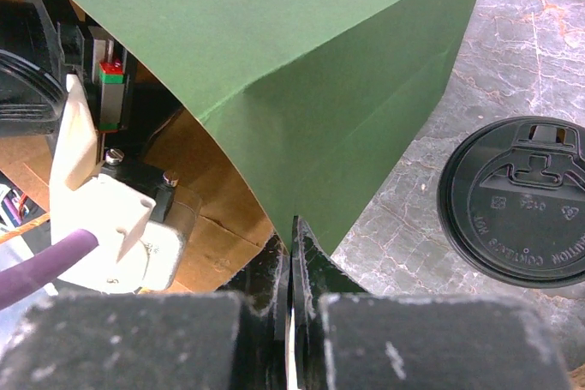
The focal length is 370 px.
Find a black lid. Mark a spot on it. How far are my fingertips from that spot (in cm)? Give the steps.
Where the fingertips would meet: at (292, 227), depth ≈ 15.0 cm
Black lid: at (539, 193), depth ≈ 18.4 cm
Forward = object depth - fingertip depth = 18.4 - 15.0 = 3.4 cm
Right of the fingertips ≈ 12.3 cm
Down from the fingertips ≈ -1.3 cm
Straight-line distance = √(forward² + right² + down²) = √(3.4² + 12.3² + (-1.3)²) = 12.8 cm
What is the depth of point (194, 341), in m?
0.031
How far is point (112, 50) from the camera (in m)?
0.131
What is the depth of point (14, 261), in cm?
47.2
